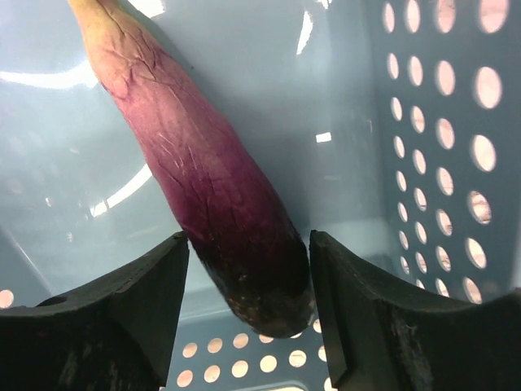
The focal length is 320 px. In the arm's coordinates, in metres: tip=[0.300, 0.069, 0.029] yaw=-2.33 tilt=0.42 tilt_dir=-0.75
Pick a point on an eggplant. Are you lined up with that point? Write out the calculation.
Eggplant: at (230, 212)
Spot straight below the gripper: (250, 239)
Gap right in the image ≈ -0.004 m
Gap up in the image ≈ 0.029 m
Image right, in the arm's axes = (cos(yaw), sin(yaw)) = (cos(-2.33), sin(-2.33)) = (-0.688, -0.725)
Image up, in the arm's axes = (-sin(yaw), cos(yaw)) = (0.725, -0.688)
Move = gap right × image right + gap up × image up = -0.004 × (-0.688, -0.725) + 0.029 × (0.725, -0.688) = (0.024, -0.017) m
Target = tip + move = (0.300, 0.069) + (0.024, -0.017) = (0.324, 0.052) m
Length of the move = √(0.024² + (-0.017)²) = 0.029 m
Lined up (within 0.02 m)? 0.029 ≥ 0.02, so no
